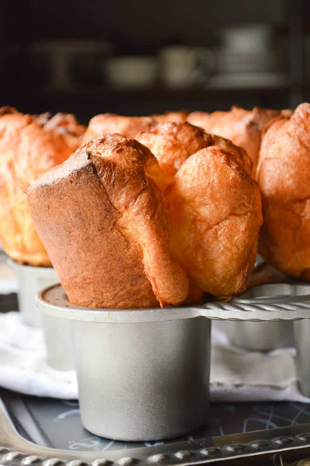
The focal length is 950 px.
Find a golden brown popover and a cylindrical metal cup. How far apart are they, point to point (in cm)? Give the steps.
Golden brown popover: pixel (208, 207), depth ~ 49.6 cm
Cylindrical metal cup: pixel (137, 372), depth ~ 50.3 cm
Gap across the image ~ 9.5 cm
Depth gap = 50.3 - 49.6 = 0.7 cm
Total distance = sqrt(gap across the image**2 + depth gap**2) = sqrt(9.5**2 + 0.7**2) = 9.5 cm
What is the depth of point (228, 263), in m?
0.501
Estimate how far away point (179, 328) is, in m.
0.503
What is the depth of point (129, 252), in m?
0.488
